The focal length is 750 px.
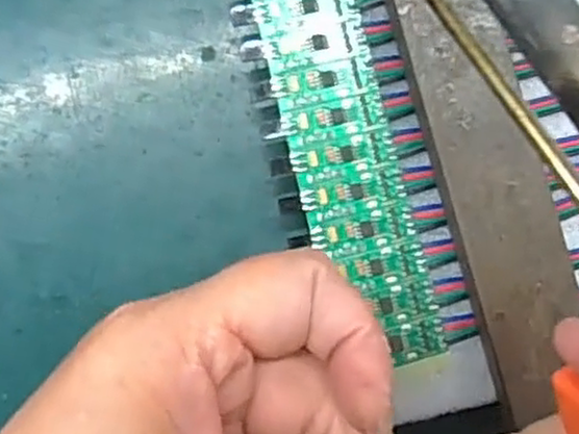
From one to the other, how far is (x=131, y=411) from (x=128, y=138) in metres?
0.12

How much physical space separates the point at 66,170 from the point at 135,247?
0.112 ft

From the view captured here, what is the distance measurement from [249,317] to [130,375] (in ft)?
0.09

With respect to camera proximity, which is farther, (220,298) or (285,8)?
(285,8)

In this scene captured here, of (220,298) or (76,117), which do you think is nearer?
(220,298)

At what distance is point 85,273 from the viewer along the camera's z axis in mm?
248

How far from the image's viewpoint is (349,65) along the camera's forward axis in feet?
0.76

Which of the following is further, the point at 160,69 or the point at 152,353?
the point at 160,69

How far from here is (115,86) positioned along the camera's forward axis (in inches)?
9.77

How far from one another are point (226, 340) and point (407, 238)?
0.09m

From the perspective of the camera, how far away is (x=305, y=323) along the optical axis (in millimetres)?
173

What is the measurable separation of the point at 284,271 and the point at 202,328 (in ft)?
0.08

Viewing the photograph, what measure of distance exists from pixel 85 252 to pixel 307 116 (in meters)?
0.09

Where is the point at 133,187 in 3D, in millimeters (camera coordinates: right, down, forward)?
(-51, -10, 248)

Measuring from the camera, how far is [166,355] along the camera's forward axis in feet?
0.52

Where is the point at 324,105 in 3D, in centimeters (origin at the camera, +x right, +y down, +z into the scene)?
(1.1, -3.5, 23.0)

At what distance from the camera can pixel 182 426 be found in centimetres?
15.9

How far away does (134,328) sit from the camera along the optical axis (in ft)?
0.53

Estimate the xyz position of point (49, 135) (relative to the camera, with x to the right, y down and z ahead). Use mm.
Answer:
(-78, -27, 248)

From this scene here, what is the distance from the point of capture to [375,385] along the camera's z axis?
0.17 meters

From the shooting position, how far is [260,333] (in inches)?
6.63
